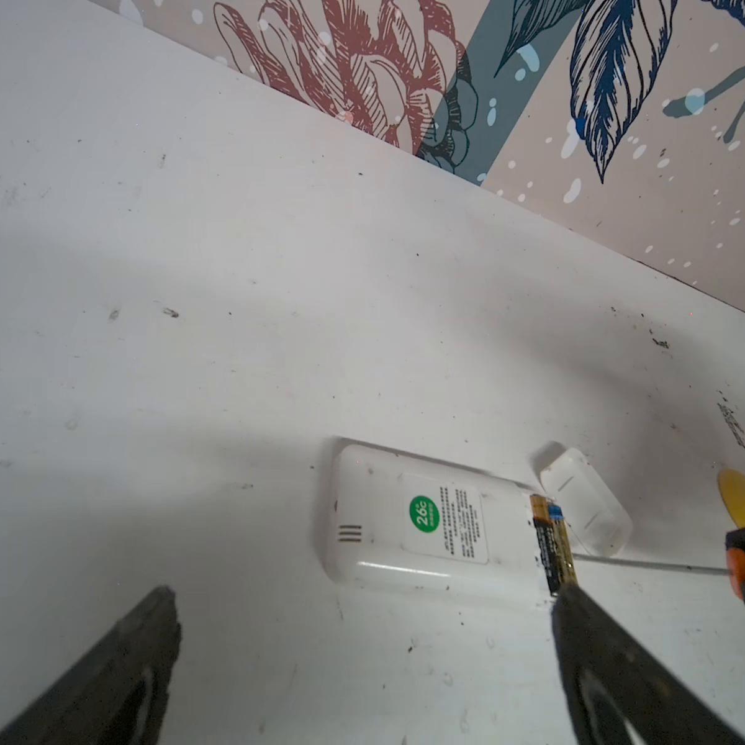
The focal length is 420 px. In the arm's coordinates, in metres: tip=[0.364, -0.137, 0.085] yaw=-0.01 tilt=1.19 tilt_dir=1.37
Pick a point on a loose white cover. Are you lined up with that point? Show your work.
Loose white cover: at (584, 510)
Where the gripper would land, going straight down: (267, 650)
Offset right in the picture: about 0.181 m
Offset up in the picture: about 0.074 m
Picture right, in the arm's axes = (cos(yaw), sin(yaw)) = (cos(-0.01), sin(-0.01)) = (1.000, -0.010)
Picture up, in the arm's axes = (-sin(yaw), cos(yaw)) = (0.010, 1.000)
Move = offset right * picture right + offset up * picture up = 0.181 * (1.000, -0.010) + 0.074 * (0.010, 1.000) = (0.182, 0.072) m
Goal = tip + move = (0.364, -0.137) + (0.182, 0.072) = (0.546, -0.065) m
Length of the move = sqrt(0.182^2 + 0.072^2) = 0.196 m
Lined up (within 0.02 m)? 0.196 >= 0.02, so no
